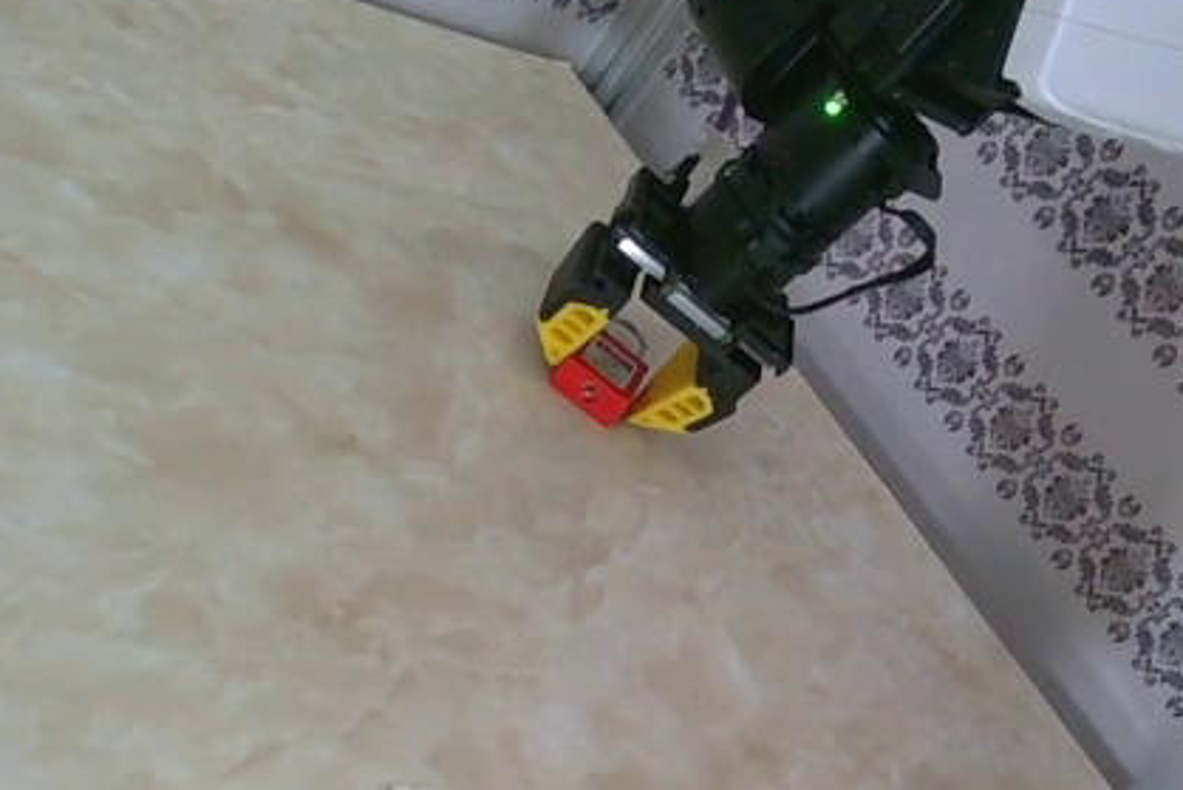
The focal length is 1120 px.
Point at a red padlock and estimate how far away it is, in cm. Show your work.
Location: (601, 378)
Edges: (579, 349), (639, 397)
Size in the image = √((639 − 579)² + (397 − 349)²) = 77 px
Actual size ≈ 3.8 cm
Depth = focal length × actual size / size in the image = 1120 × 3.8 / 77 = 55.3 cm
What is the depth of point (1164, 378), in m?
0.69
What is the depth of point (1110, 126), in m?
0.39
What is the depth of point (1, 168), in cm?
41.2
